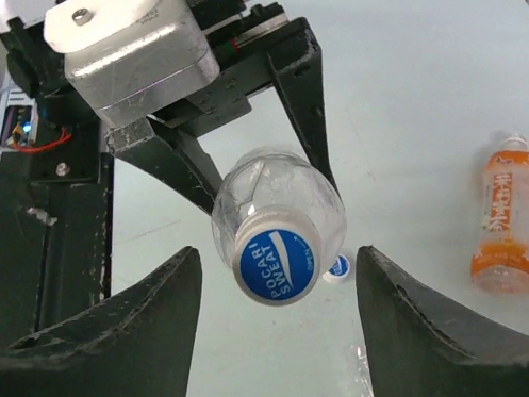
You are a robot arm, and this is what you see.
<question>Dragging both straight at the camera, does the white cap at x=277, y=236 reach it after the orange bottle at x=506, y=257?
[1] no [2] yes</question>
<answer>[1] no</answer>
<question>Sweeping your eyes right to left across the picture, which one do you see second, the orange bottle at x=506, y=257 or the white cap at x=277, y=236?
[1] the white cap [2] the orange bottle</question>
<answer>[1] the white cap</answer>
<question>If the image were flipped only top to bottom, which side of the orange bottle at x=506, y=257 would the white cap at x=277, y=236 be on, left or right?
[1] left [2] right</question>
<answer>[1] left</answer>
